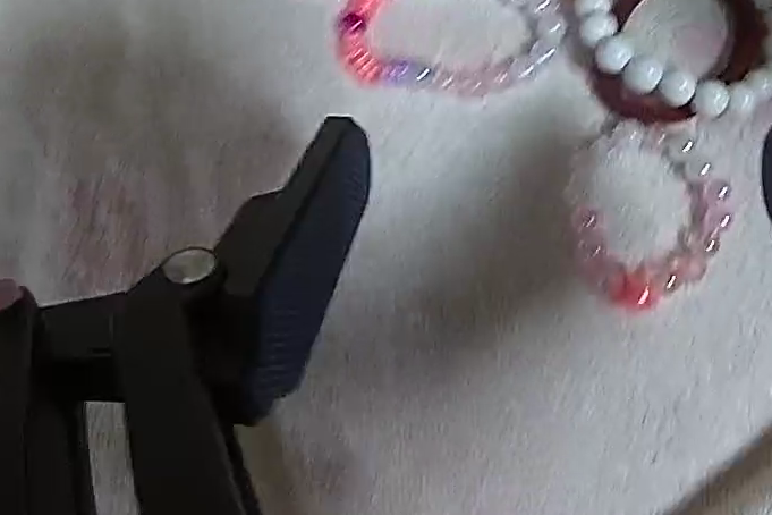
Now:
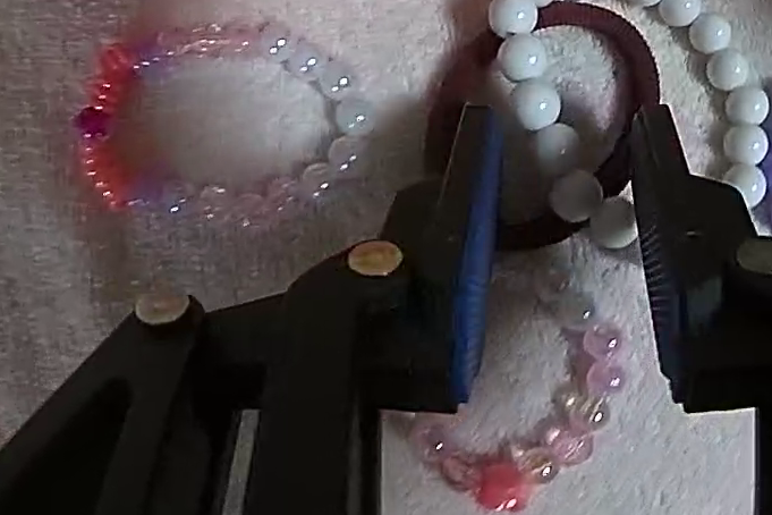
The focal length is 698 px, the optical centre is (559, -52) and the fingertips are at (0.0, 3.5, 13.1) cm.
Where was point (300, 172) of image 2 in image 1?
[508, 64]
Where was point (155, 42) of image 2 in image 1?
out of view
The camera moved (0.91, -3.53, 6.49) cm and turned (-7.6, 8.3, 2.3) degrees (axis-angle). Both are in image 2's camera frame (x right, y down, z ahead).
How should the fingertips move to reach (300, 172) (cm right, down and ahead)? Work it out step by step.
Match in image 1: (508, 64)
Lens distortion: too large to triangulate
Depth by eye ~ 12.2 cm
Right of the camera ~ -5.0 cm
Down from the camera ~ 4.3 cm
From the fingertips = (right, down, depth) - fingertips = (-5.0, 4.3, 12.2) - (0.0, 3.5, 13.1) = (-5.0, 0.8, -0.9) cm
Between the fingers? maybe
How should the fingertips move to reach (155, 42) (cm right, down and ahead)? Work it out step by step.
Match in image 1: out of view, so can't triangulate
Depth by eye ~ 12.4 cm
Right of the camera ~ -8.2 cm
Down from the camera ~ 1.9 cm
From the fingertips = (right, down, depth) - fingertips = (-8.2, 1.9, 12.4) - (0.0, 3.5, 13.1) = (-8.2, -1.6, -0.7) cm
Between the fingers? no
